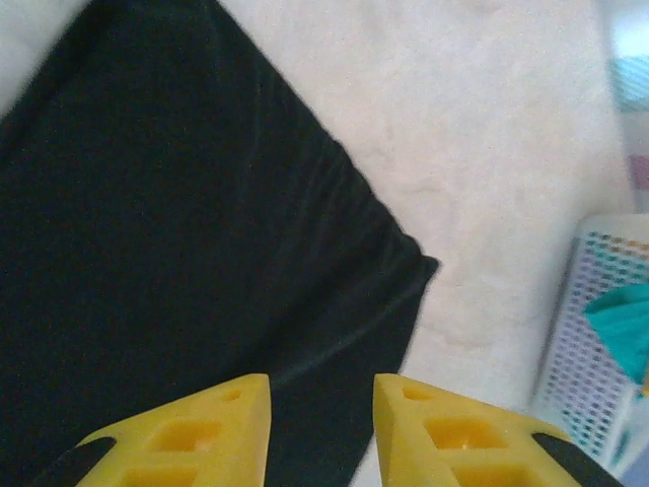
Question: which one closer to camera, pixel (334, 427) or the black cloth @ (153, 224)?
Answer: The closer one is the black cloth @ (153, 224).

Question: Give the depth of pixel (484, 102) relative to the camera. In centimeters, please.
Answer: Close to 31.2 cm.

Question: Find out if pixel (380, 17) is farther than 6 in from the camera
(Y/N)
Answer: Y.

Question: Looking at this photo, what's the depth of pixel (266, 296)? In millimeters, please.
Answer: It's 229 mm away.

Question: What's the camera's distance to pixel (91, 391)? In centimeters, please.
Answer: It's 18.3 cm away.

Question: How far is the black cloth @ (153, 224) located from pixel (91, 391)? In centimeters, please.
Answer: My estimate is 8.2 cm.

